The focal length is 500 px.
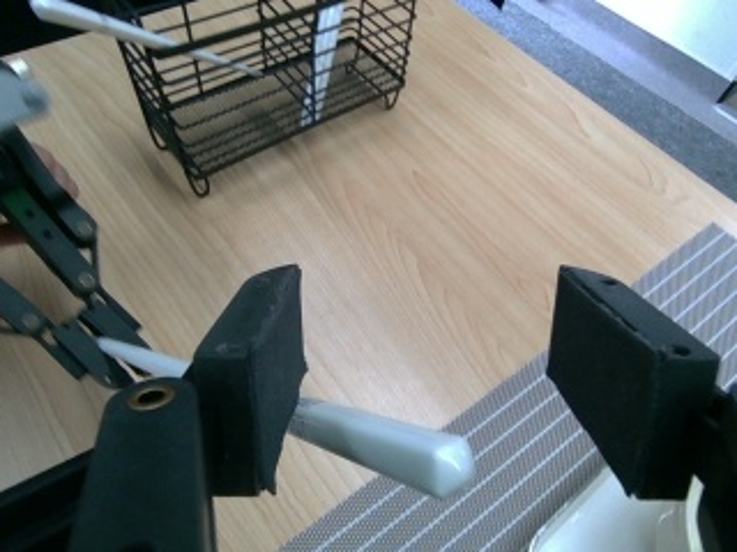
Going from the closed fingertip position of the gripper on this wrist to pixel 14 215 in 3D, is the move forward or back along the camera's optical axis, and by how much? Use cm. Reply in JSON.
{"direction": "forward", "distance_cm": 8.7}

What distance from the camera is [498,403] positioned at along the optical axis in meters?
0.308

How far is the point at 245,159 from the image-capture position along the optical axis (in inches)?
16.24

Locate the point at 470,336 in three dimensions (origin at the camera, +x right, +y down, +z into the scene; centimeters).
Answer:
(6.9, 4.1, 33.3)

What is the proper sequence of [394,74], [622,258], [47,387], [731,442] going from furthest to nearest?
[394,74] → [622,258] → [47,387] → [731,442]

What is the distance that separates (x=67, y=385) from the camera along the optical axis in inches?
11.89

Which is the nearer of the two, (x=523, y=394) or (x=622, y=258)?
(x=523, y=394)

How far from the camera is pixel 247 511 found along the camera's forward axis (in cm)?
27.0

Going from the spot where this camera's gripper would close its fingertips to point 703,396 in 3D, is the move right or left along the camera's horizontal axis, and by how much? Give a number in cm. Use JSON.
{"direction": "right", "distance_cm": 3.5}

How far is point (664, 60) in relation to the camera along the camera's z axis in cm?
155.8

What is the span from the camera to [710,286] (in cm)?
36.7

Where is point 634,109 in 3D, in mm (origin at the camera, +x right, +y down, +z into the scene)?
(806, -505, 1483)

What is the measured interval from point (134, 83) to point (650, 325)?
38.0 centimetres

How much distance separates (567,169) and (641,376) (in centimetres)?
39.7

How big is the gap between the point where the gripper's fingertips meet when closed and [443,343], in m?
0.224

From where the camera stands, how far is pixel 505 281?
36.0 cm

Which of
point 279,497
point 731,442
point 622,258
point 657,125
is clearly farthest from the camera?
point 657,125

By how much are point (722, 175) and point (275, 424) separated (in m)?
1.628

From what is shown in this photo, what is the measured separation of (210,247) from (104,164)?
125 millimetres

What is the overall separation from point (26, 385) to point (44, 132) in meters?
0.228

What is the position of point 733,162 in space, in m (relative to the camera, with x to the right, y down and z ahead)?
(1.033, -0.322, 1.374)

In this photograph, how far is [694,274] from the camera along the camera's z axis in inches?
14.66

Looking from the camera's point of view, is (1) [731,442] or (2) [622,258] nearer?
(1) [731,442]

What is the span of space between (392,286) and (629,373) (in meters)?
0.278

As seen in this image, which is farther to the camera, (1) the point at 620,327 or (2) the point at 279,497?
(2) the point at 279,497

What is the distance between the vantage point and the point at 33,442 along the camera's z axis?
0.931 feet

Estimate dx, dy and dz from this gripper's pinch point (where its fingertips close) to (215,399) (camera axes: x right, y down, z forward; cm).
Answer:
(-3.4, 0.9, -4.0)
